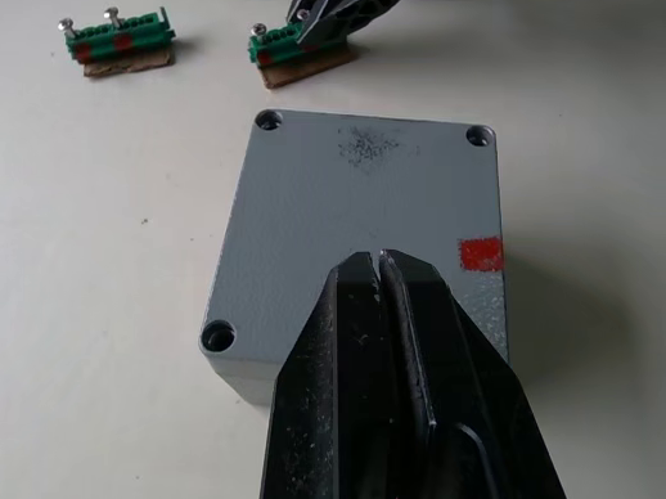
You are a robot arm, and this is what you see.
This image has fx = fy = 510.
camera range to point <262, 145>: 147 millimeters
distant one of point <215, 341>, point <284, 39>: point <284, 39>
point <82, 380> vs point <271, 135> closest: point <271, 135>
